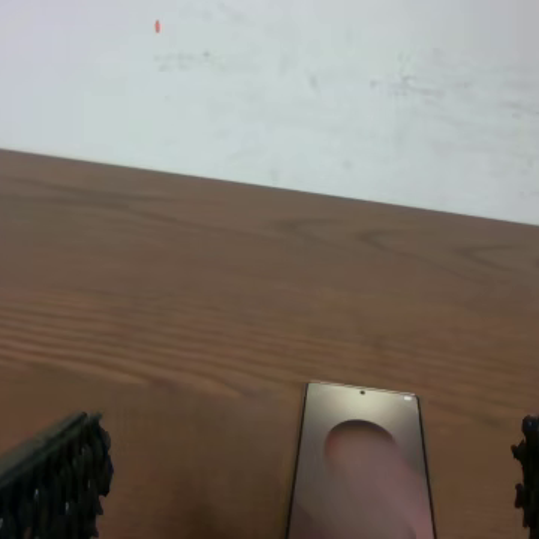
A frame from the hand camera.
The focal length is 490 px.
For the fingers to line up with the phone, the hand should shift 2.2 cm right.
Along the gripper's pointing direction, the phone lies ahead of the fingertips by 12.5 cm.
